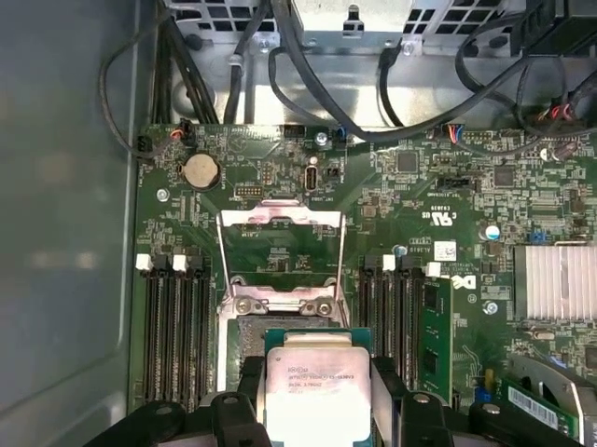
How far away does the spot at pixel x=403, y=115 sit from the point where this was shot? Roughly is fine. 237 mm.
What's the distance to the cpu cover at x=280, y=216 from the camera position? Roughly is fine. 219 mm.
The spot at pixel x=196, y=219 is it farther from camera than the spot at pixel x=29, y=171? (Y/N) Y.
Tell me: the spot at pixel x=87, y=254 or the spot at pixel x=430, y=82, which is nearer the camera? The spot at pixel x=87, y=254.
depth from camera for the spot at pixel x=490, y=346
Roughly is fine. 213 mm.
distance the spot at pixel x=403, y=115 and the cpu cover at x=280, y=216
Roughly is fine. 104 mm.
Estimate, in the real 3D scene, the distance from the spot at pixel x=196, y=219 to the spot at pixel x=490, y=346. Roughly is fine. 188 mm.
